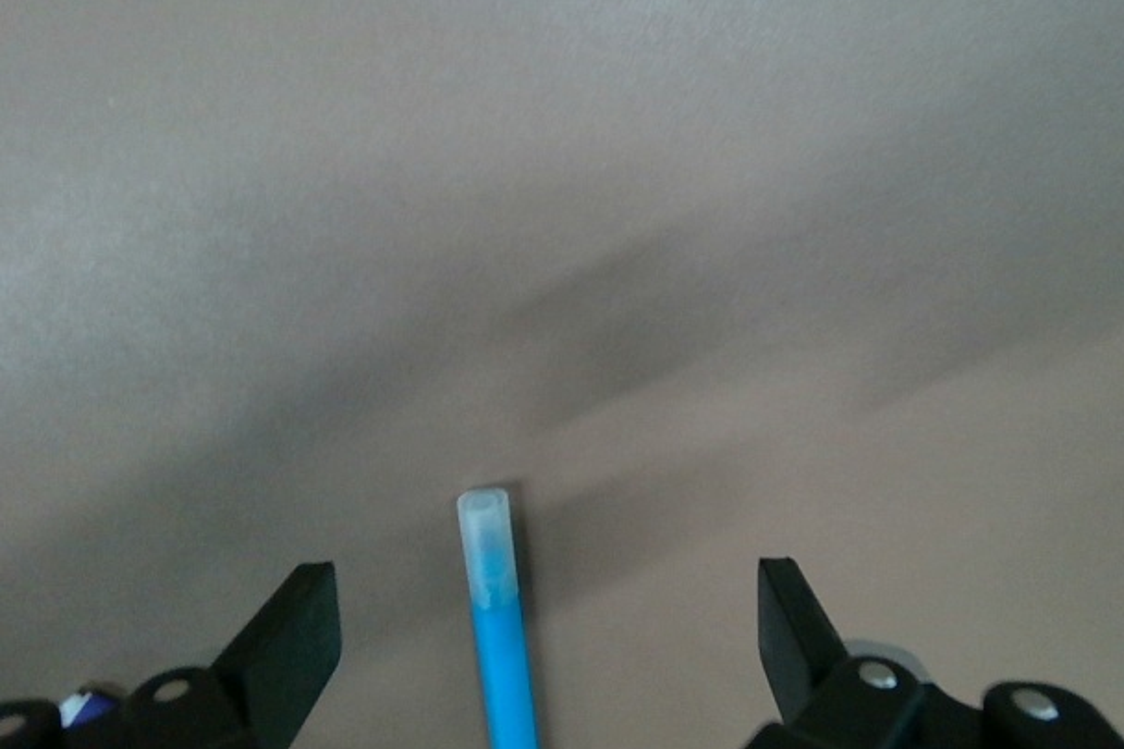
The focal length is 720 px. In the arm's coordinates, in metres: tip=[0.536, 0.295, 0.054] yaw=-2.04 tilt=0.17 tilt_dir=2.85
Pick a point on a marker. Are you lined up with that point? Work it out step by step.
Marker: at (500, 626)
Where the gripper would land: (552, 453)
Gap right in the picture ≈ -0.019 m
Gap up in the picture ≈ -0.056 m
Picture right, in the arm's axes = (cos(yaw), sin(yaw)) = (cos(-2.04), sin(-2.04)) = (-0.452, -0.892)
Picture up, in the arm's axes = (-sin(yaw), cos(yaw)) = (0.892, -0.452)
Move = gap right · picture right + gap up · picture up = -0.019 · (-0.452, -0.892) + (-0.056) · (0.892, -0.452) = (-0.041, 0.042) m
Goal = tip + move = (0.536, 0.295) + (-0.041, 0.042) = (0.495, 0.337) m
Distance to move = √((-0.041)² + 0.042²) = 0.059 m
Lined up (within 0.02 m)? 0.059 ≥ 0.02, so no
